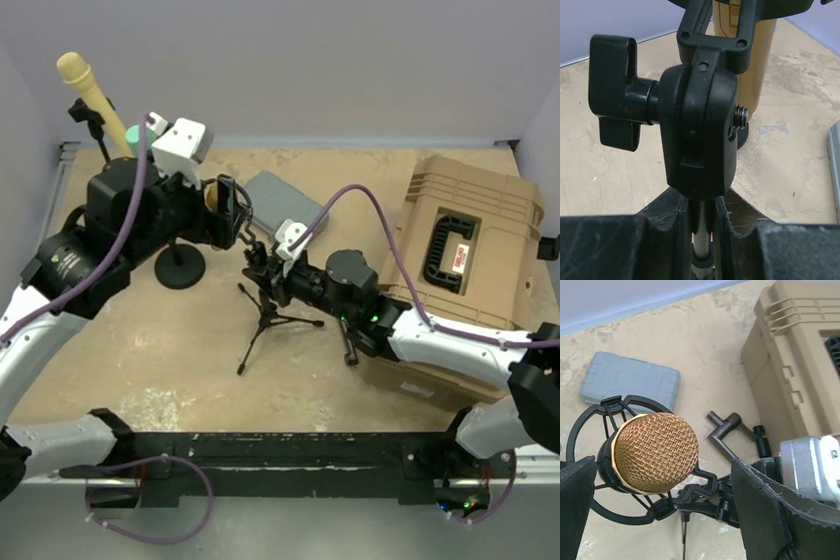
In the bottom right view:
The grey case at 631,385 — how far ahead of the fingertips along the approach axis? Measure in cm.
~32.7 cm
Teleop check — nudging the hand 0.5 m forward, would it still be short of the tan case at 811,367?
no
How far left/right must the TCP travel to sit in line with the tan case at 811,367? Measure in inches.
8.7 in to the right
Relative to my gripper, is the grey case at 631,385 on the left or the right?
left
